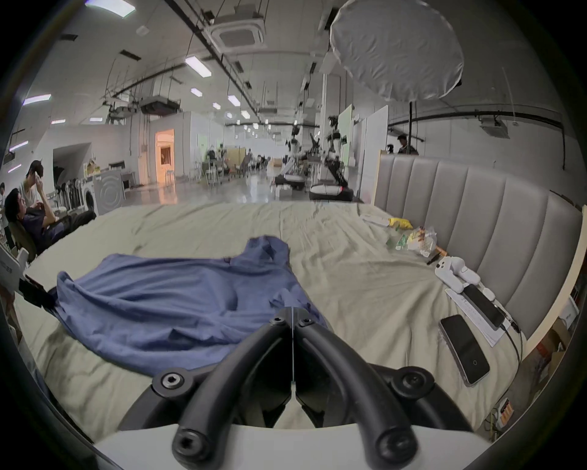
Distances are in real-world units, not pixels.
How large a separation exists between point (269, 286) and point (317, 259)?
0.168m

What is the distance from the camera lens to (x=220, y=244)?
499 mm

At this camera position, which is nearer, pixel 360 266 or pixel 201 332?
pixel 201 332

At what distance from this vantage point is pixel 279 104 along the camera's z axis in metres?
6.002

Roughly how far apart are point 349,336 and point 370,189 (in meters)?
3.009

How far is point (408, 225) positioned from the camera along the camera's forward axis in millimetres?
668

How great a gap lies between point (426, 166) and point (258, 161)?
652.5 cm

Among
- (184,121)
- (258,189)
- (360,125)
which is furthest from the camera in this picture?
(184,121)

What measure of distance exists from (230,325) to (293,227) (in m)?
0.460

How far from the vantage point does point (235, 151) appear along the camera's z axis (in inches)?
234.49

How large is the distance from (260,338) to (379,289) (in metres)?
0.354

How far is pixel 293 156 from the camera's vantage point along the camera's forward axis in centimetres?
372.4

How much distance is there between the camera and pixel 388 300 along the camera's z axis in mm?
316

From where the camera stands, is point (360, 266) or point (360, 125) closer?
point (360, 266)

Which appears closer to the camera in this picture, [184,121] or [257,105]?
[184,121]

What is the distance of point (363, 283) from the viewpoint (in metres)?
0.368

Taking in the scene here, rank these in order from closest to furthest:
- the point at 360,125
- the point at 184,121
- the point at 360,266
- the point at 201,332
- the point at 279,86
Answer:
1. the point at 201,332
2. the point at 360,266
3. the point at 360,125
4. the point at 184,121
5. the point at 279,86

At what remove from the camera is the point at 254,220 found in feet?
2.310

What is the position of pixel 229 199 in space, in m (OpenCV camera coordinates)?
(-1.332, -0.748, 3.410)

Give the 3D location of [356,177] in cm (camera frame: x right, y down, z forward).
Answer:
(135.1, -124.5, 348.7)

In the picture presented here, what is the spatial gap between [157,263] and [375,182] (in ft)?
3.886

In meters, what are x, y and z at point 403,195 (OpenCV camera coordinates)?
(0.549, -0.202, 0.744)

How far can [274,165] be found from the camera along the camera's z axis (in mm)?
6370
